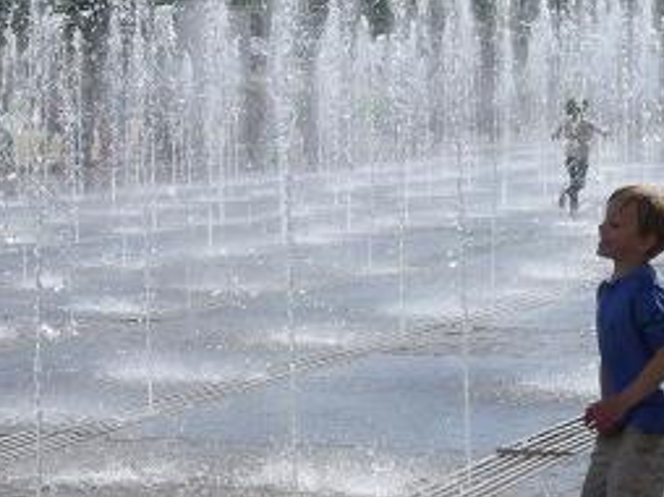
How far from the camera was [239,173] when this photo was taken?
130 ft

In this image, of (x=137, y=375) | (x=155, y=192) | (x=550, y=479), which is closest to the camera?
(x=550, y=479)

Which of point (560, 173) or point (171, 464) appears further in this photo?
point (560, 173)

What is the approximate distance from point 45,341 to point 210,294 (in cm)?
304

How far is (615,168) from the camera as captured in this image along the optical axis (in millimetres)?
40713

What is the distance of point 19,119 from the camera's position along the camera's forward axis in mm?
49750

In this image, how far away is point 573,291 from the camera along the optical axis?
684 inches

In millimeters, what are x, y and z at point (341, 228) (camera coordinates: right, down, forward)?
(92, -199, 25264)

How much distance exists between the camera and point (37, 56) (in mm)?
58032

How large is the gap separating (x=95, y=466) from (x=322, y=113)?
41.4 meters

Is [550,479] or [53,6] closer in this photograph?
[550,479]

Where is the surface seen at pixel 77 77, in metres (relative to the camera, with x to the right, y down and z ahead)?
(-5.67, -3.81, 55.23)

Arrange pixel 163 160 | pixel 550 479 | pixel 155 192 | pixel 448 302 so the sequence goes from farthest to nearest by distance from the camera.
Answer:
1. pixel 163 160
2. pixel 155 192
3. pixel 448 302
4. pixel 550 479

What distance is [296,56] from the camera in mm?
57123

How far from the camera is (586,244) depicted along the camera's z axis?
22.3 meters

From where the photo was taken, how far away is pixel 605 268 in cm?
1892

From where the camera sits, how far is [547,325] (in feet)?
49.4

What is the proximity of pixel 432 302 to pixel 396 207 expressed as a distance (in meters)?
12.6

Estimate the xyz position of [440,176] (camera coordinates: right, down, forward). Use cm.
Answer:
(168, -111, 3862)

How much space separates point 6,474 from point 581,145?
17.6m

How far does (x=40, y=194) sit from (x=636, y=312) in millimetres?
23966

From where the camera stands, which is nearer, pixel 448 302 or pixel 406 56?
pixel 448 302

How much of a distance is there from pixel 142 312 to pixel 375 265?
4.50 meters
